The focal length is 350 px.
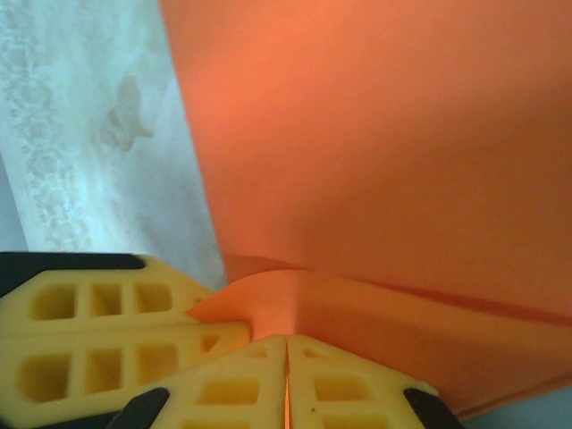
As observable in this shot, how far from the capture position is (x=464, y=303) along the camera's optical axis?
60mm

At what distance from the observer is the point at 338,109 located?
69 millimetres

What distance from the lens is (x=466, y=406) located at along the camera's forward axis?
0.207 feet

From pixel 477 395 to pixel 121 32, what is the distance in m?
0.156

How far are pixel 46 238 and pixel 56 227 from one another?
8.2 centimetres

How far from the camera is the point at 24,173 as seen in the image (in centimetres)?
38.0

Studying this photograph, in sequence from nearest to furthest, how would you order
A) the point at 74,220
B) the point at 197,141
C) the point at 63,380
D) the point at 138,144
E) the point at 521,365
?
the point at 521,365 → the point at 63,380 → the point at 197,141 → the point at 138,144 → the point at 74,220

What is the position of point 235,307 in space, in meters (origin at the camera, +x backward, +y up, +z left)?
(-0.098, -0.025, 0.014)

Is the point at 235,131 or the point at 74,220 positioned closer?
the point at 235,131

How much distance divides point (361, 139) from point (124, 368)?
71 millimetres

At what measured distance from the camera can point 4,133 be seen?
415 millimetres

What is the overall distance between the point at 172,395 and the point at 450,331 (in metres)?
0.051

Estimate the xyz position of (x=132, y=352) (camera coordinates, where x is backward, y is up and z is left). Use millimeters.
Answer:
(-81, -31, 35)

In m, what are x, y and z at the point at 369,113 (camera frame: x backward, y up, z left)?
(-0.064, 0.019, -0.015)

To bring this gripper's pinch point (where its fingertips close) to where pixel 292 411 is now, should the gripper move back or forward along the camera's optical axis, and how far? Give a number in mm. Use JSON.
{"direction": "back", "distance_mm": 36}

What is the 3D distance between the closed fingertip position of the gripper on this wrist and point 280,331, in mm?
7

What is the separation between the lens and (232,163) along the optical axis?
99mm

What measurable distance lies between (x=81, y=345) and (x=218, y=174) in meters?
0.056

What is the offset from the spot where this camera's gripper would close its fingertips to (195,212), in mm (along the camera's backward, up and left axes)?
(-28, 37, 32)

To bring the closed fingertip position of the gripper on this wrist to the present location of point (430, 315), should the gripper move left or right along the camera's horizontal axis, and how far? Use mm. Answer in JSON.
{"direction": "right", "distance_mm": 26}

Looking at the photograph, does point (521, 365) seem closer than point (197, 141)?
Yes

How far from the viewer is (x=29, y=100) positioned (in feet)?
0.905

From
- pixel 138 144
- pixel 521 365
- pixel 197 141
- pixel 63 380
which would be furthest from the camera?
pixel 138 144

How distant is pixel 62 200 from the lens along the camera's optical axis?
0.896 ft

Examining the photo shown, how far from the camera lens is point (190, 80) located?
0.106 metres

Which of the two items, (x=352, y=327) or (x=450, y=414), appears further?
(x=352, y=327)

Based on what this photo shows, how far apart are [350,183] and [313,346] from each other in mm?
39
